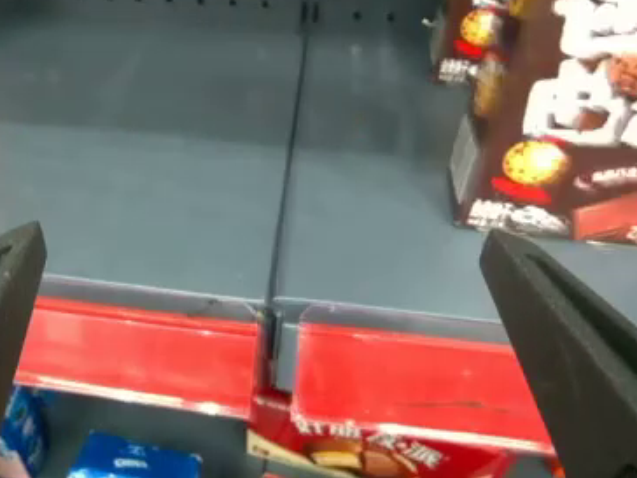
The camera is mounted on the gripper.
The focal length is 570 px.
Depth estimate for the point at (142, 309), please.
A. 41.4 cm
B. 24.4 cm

B

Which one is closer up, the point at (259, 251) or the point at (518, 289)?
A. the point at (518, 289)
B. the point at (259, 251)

A

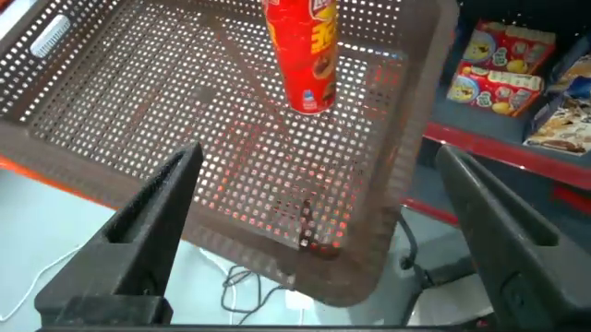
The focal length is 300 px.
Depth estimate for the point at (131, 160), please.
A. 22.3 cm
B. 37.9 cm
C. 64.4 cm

B

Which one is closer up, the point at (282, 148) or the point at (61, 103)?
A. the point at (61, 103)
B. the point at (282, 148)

B

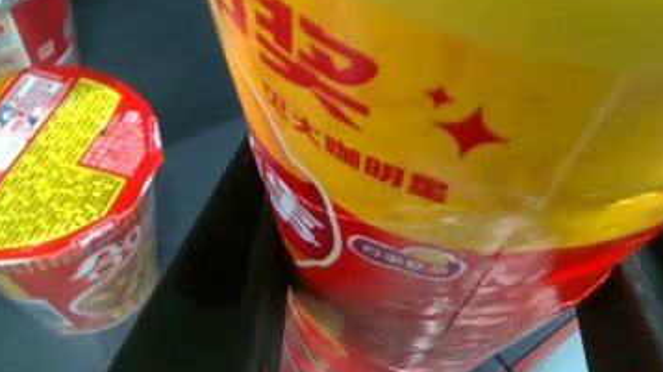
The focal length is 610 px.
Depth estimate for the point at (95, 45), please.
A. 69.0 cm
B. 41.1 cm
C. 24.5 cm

B

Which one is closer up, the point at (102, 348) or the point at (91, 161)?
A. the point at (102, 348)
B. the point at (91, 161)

B

